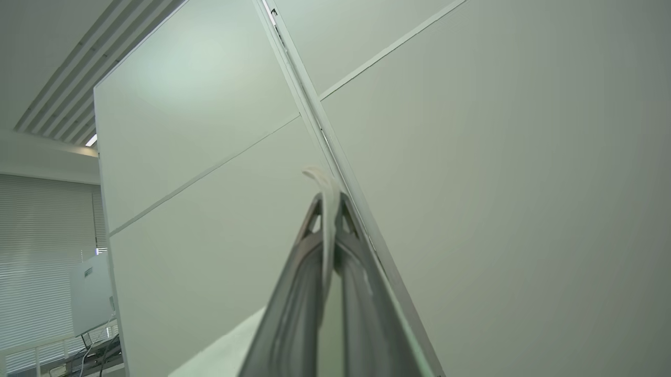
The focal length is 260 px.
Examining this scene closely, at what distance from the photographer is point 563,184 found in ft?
1.735

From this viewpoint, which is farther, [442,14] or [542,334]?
[442,14]

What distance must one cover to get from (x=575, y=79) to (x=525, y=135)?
0.157 meters

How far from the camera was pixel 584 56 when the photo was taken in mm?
535

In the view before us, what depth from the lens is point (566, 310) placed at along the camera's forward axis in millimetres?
498

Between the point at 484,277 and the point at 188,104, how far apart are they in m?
1.144

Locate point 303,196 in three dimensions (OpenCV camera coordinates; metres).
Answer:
(-0.093, 0.030, 0.767)

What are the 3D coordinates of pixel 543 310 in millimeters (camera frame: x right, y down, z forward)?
(433, 258, 514)

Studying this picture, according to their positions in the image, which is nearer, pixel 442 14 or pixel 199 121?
pixel 442 14

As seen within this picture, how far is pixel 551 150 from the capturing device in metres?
0.543

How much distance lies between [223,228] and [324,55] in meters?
0.657

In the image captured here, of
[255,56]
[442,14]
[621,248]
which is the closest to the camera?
[621,248]

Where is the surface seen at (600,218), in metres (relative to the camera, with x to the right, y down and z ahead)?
(0.539, 0.066, 0.497)

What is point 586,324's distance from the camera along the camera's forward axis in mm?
480

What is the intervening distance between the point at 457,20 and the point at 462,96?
21.6 centimetres

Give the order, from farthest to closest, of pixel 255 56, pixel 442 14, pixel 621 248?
pixel 255 56, pixel 442 14, pixel 621 248

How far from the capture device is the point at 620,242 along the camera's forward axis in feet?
1.568

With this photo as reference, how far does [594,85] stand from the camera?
1.713 feet

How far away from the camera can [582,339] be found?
479mm

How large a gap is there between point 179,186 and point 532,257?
1118mm

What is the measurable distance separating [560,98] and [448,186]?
0.302 m

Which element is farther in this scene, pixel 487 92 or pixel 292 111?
pixel 292 111

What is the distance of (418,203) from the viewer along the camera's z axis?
643mm
